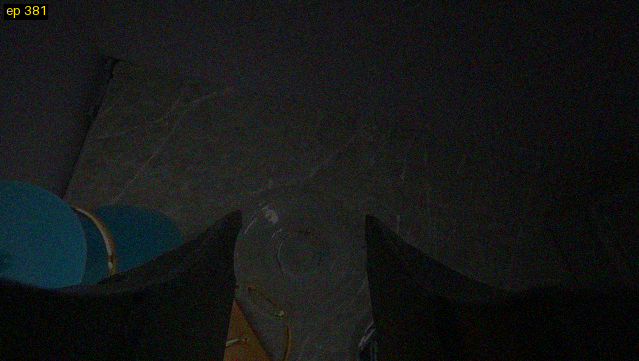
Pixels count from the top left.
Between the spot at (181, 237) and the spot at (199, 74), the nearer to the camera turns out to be the spot at (181, 237).
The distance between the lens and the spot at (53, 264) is 5.8 inches.
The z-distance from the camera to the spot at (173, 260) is 3.6 inches.
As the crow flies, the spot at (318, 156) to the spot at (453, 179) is 9.8 inches.
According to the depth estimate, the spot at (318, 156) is 21.6 inches from the camera.
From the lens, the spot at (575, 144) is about 21.8 inches away.
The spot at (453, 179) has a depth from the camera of 23.0 inches.
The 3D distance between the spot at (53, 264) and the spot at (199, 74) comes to 17.7 inches.
